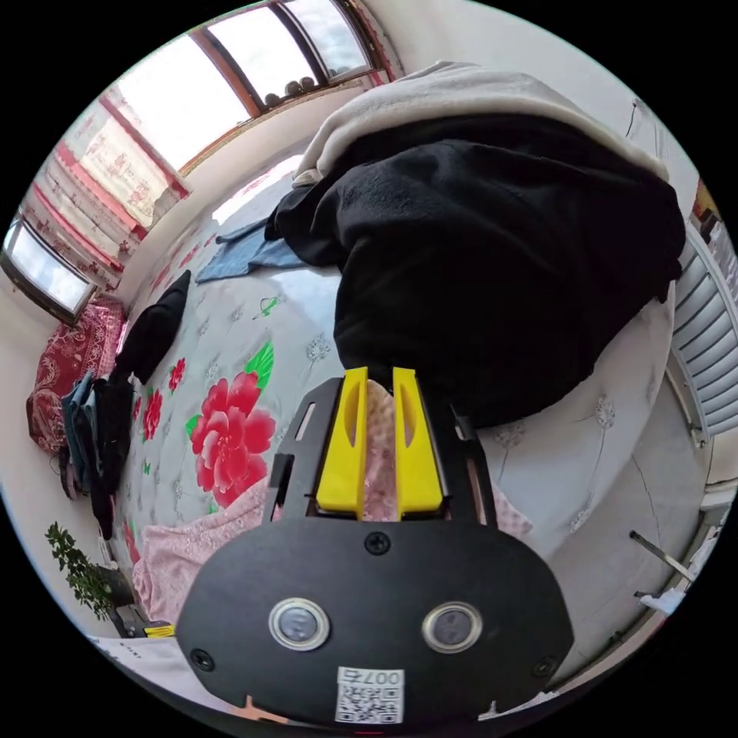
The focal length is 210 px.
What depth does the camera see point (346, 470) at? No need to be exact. 7 centimeters
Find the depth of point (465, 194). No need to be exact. 9 centimeters
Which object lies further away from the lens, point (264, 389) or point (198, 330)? point (198, 330)
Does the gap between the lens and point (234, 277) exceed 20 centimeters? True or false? true
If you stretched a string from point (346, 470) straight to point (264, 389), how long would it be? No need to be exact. 22 centimeters
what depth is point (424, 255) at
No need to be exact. 12 centimeters
